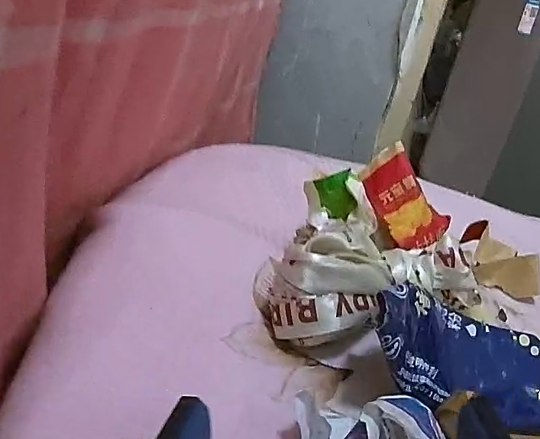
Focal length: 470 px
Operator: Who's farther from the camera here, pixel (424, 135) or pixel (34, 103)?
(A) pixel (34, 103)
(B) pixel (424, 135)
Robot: B
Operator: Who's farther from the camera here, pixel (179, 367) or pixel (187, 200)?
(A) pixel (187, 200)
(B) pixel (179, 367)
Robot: A
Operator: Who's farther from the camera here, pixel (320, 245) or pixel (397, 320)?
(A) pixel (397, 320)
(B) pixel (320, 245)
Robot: B
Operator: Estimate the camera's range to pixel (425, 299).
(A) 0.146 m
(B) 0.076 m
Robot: A
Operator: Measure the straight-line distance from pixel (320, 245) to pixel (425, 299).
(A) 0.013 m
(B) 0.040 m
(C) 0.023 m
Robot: B
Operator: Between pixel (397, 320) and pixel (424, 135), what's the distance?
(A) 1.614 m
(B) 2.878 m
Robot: A
